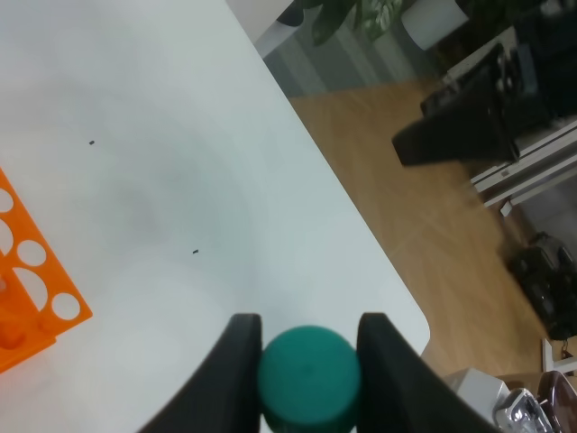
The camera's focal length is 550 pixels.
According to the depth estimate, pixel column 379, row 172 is 107.9 inches from the camera.
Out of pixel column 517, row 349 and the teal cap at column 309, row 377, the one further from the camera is pixel column 517, row 349.
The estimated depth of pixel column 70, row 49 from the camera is 18.4 inches.
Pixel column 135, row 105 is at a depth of 19.4 inches.
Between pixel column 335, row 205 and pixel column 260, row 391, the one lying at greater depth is pixel column 335, row 205.
